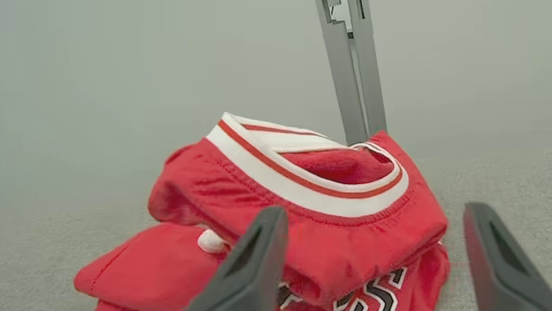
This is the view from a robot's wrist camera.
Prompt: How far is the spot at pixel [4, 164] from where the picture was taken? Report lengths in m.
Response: 1.032 m

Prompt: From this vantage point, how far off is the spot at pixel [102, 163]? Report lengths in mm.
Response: 946 mm

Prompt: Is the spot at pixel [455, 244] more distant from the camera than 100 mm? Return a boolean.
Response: True

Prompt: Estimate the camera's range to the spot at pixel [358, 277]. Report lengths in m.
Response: 0.209 m

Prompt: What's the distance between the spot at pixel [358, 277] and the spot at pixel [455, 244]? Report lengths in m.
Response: 0.115 m

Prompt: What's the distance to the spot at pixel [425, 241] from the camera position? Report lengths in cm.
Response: 24.2 cm

